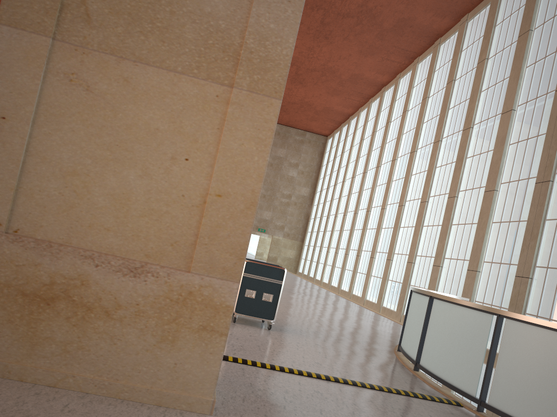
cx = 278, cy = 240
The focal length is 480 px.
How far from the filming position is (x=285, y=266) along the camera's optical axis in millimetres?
59870

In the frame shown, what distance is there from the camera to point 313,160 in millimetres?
60246

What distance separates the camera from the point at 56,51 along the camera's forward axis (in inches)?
197

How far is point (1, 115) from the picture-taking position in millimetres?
4915

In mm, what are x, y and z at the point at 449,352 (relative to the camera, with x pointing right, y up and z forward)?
(3248, -2150, 9168)

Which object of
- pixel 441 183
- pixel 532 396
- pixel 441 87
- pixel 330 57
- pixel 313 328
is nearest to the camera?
pixel 532 396

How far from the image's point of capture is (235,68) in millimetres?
5259

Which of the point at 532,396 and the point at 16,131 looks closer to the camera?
the point at 16,131

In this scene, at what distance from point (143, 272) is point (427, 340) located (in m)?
7.05

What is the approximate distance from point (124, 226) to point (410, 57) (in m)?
33.3

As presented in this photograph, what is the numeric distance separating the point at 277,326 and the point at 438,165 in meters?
17.9

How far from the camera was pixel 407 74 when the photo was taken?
35.5 meters

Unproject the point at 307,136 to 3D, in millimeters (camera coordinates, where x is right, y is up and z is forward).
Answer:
(3556, 12903, 59930)

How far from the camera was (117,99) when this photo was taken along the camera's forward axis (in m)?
5.10

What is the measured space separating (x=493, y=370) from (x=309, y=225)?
42211 mm

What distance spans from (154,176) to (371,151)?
36.6m

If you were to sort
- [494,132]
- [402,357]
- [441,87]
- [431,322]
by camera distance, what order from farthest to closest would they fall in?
1. [441,87]
2. [494,132]
3. [402,357]
4. [431,322]

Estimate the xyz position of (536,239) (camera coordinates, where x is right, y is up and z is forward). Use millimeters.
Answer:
(9060, 10, 16932)

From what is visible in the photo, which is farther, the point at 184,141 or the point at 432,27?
the point at 432,27

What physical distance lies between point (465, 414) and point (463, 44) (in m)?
24.8

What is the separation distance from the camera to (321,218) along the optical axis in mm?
52829

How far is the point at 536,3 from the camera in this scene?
805 inches

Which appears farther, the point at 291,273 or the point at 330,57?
the point at 291,273
